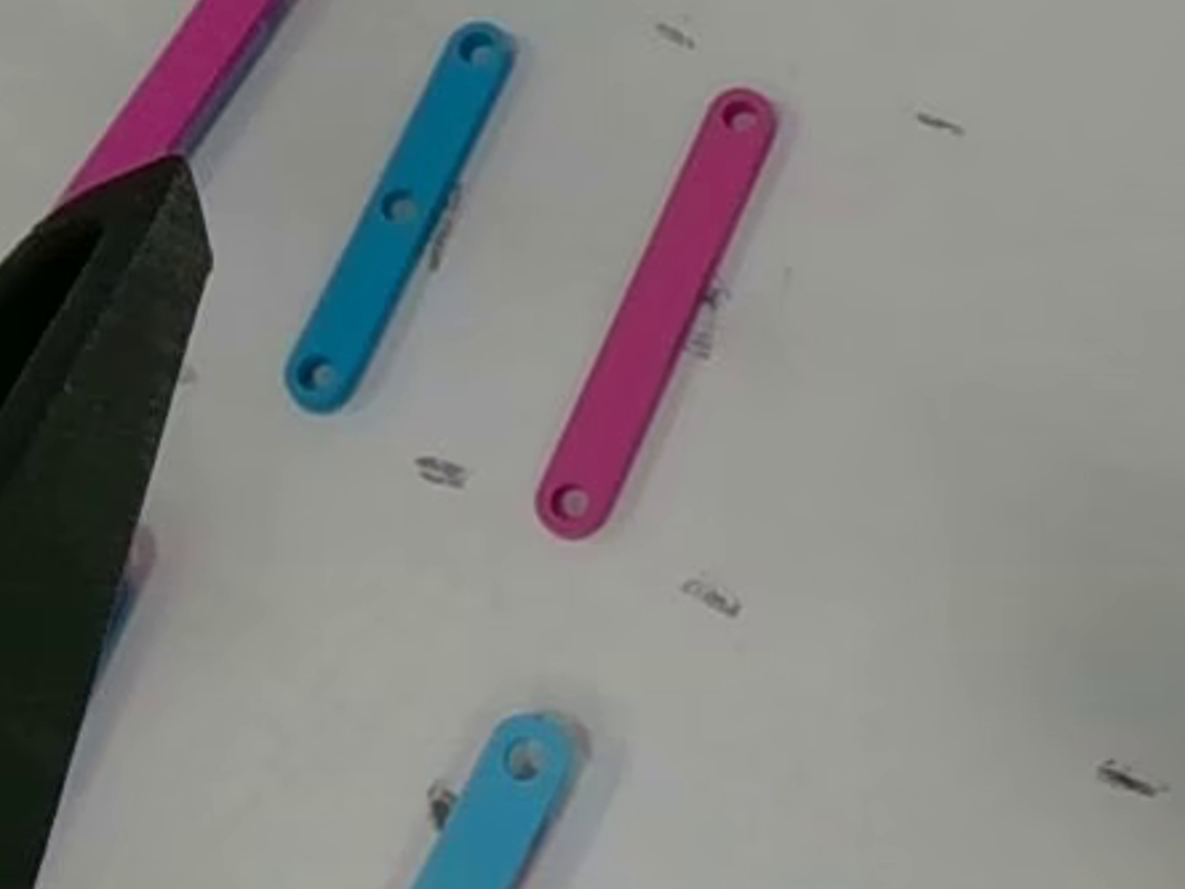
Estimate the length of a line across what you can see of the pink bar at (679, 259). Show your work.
True size: about 12.9 cm
Edge pixels: (560, 536), (752, 92)
Apparent size = sqrt((752 - 560)^2 + (536 - 92)^2) = 484 px
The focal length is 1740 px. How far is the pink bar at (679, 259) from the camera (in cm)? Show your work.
Depth = focal length * true size / apparent size = 1740 * 12.9 / 484 = 46.4 cm
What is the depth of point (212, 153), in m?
0.489
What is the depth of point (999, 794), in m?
0.392
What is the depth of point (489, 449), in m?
0.442
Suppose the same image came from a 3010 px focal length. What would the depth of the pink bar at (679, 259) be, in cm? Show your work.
Depth = focal length * true size / apparent size = 3010 * 12.9 / 484 = 80.2 cm
